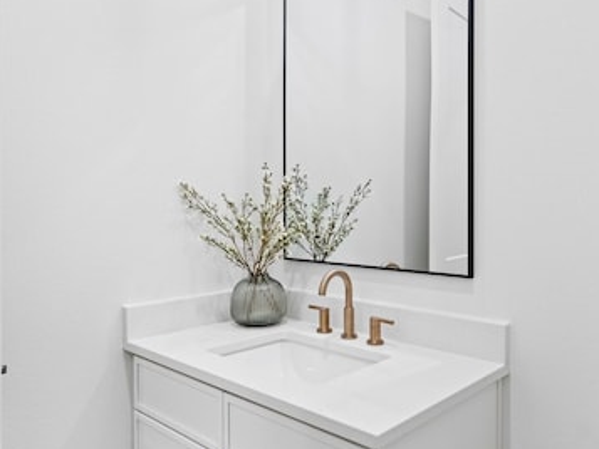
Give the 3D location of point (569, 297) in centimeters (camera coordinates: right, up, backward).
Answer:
(62, -17, -125)

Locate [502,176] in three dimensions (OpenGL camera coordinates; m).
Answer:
(0.51, 0.12, -1.37)

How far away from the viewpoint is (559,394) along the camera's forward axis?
1275 millimetres

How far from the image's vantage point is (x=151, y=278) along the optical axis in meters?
1.73

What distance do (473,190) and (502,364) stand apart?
17.4 inches

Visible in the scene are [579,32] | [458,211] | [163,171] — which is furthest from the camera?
[163,171]

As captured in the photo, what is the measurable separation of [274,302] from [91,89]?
0.82 meters

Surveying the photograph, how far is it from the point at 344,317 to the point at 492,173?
60 centimetres

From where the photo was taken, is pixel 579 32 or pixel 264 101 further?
pixel 264 101

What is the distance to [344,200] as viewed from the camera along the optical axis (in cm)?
175

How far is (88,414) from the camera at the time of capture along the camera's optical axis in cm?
162

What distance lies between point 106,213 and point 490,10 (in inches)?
46.4

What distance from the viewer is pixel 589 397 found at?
1224mm

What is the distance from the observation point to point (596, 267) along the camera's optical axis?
3.96 feet

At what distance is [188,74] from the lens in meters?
1.78

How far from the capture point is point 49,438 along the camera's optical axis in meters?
1.55

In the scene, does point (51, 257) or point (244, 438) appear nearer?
point (244, 438)

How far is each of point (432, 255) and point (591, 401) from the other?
1.70 feet

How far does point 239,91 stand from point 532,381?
4.18ft

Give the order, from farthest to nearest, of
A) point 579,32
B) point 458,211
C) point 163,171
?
point 163,171 → point 458,211 → point 579,32

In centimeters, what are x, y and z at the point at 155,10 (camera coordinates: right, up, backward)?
(-43, 65, -169)

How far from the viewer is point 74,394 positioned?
1587 millimetres

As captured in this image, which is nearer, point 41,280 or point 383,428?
point 383,428
